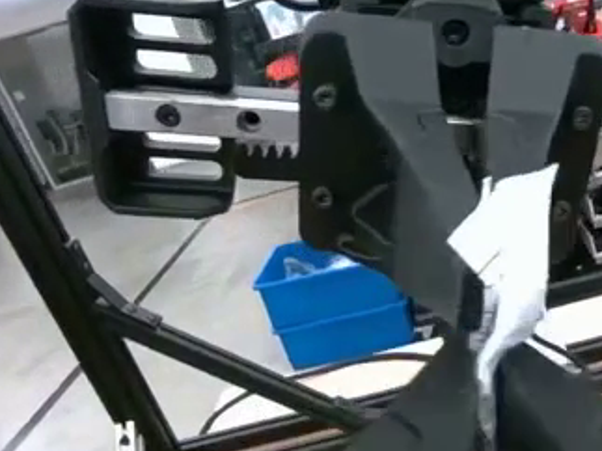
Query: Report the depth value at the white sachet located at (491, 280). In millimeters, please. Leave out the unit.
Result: 90
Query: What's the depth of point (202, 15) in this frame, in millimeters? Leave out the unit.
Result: 166
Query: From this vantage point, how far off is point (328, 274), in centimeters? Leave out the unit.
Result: 224.0
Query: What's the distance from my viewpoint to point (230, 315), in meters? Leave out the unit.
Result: 3.038
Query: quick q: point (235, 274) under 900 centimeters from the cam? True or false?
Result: true
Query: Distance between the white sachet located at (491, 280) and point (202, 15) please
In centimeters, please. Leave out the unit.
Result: 11.2
